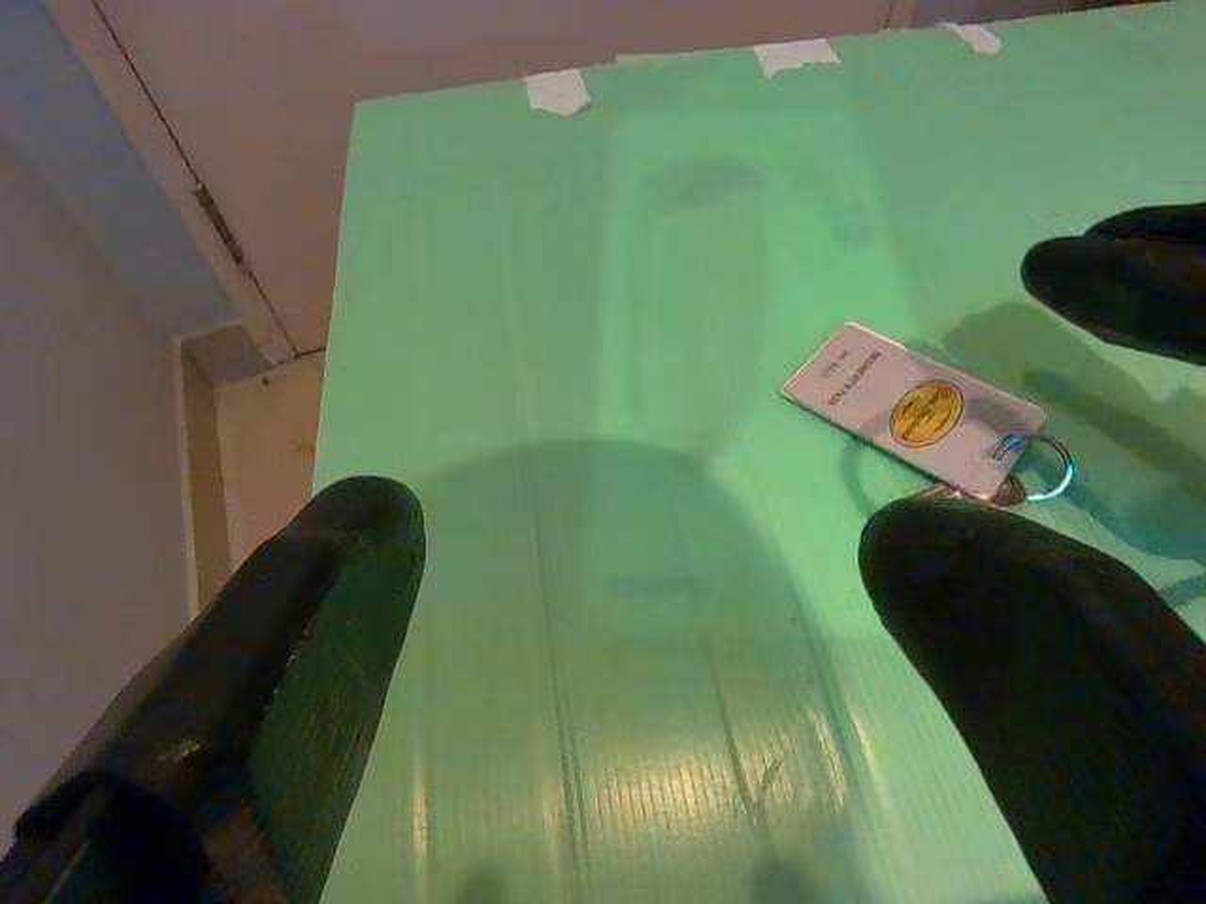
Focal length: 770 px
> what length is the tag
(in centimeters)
around 8.0 centimeters
